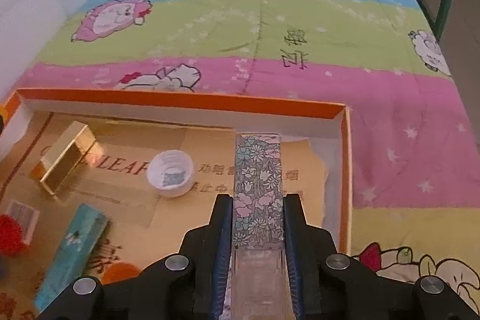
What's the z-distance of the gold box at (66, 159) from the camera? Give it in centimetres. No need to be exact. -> 19 centimetres
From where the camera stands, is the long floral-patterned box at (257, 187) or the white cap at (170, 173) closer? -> the long floral-patterned box
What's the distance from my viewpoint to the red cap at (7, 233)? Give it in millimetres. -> 153 millimetres
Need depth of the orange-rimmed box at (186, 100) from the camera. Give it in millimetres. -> 205 millimetres
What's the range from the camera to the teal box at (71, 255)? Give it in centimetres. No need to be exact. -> 15 centimetres
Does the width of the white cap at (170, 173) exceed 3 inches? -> no
